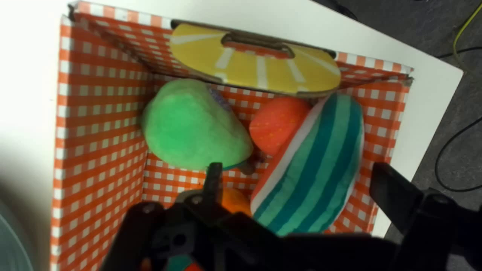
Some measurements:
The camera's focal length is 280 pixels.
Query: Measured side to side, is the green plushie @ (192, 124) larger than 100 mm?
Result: nope
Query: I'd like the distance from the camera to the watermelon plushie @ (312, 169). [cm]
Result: 15.8 cm
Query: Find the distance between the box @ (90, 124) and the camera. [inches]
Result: 6.1 in
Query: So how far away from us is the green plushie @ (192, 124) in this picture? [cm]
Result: 17.5 cm
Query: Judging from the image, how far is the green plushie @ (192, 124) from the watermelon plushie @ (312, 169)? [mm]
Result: 79 mm
